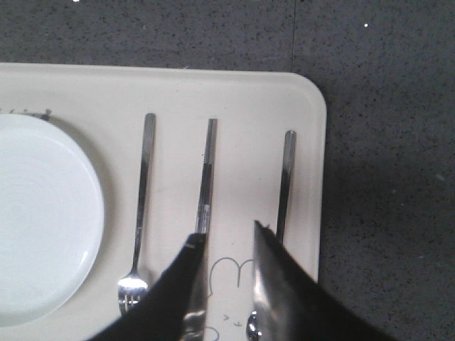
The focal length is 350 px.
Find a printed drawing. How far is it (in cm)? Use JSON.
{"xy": [229, 276], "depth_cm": 29.3}
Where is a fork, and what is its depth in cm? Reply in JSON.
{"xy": [131, 285], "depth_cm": 29.9}
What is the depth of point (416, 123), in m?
0.292
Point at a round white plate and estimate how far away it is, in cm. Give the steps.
Location: (51, 198)
Opposite edges: (51, 125), (51, 311)
Apparent size = 311 - 125 = 186 px
Physical size: about 15.5 cm
Distance = focal length * physical size / apparent size = 350 * 15.5 / 186 = 29.2 cm
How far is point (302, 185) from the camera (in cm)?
29.4
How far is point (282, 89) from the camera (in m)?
0.303
